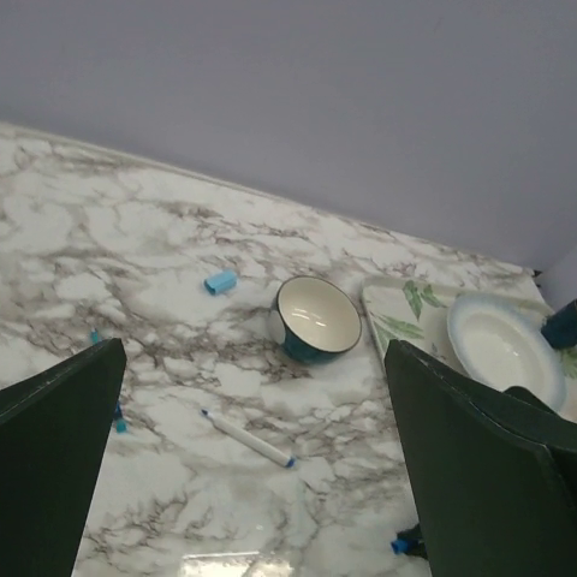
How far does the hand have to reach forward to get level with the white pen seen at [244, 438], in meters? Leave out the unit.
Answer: 0.120
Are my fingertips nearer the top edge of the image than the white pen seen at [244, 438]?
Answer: yes
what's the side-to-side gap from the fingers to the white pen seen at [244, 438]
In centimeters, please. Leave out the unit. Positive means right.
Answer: -2.4
